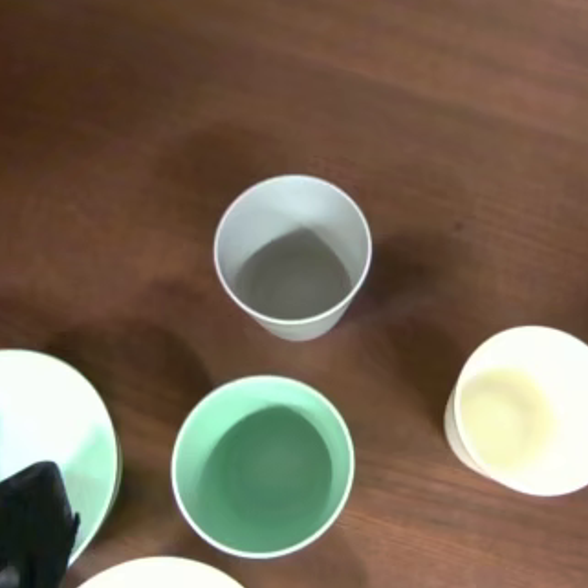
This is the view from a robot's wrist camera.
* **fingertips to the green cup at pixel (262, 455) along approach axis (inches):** 7
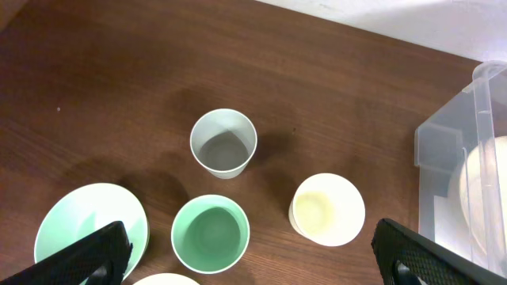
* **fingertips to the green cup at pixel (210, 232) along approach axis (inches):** 7
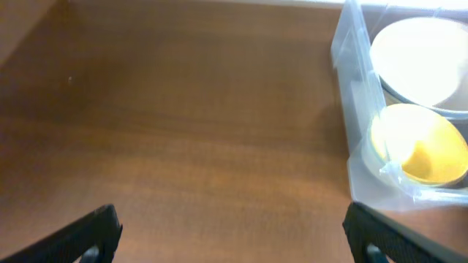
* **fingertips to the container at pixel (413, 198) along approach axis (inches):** 4
